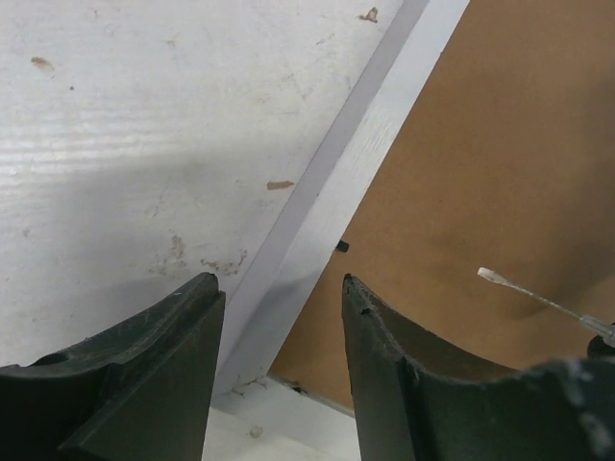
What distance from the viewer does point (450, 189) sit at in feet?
0.66

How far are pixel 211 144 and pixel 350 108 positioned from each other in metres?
0.06

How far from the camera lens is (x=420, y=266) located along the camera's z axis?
0.20 metres

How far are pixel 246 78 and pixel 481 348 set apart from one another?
176mm

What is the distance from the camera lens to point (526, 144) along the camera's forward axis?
0.22 m

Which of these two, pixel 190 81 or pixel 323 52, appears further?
pixel 323 52

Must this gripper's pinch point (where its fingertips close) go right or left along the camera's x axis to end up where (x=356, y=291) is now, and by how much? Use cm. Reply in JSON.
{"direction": "right", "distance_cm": 2.5}

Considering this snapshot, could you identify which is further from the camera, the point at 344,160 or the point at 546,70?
the point at 546,70

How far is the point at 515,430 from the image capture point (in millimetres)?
37

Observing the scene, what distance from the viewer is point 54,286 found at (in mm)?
144

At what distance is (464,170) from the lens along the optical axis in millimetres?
204

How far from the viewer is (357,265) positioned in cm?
18.0

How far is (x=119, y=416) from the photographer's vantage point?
0.208 feet

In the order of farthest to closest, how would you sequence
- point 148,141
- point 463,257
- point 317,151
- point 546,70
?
point 546,70
point 463,257
point 317,151
point 148,141

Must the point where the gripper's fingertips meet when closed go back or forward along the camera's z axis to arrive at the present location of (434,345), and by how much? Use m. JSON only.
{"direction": "back", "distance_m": 0.065}

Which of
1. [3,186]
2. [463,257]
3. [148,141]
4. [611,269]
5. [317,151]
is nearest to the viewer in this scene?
[3,186]

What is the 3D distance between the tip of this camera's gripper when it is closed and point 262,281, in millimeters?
14

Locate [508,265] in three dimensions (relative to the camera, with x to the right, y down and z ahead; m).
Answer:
(0.105, 0.018, 0.220)

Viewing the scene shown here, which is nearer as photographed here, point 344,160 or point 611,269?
point 344,160

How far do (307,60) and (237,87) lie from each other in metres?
0.04

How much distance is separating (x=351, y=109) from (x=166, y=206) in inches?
3.50

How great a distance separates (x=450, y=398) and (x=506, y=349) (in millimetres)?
207

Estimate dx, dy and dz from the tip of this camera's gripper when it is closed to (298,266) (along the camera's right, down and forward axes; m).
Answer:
(0.006, -0.005, 0.013)

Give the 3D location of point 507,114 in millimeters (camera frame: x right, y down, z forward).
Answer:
(102, -59, 215)

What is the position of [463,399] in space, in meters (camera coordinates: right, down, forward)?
(0.016, 0.018, 0.044)

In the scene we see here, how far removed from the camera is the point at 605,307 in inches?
10.46

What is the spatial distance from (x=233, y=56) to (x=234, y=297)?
98mm
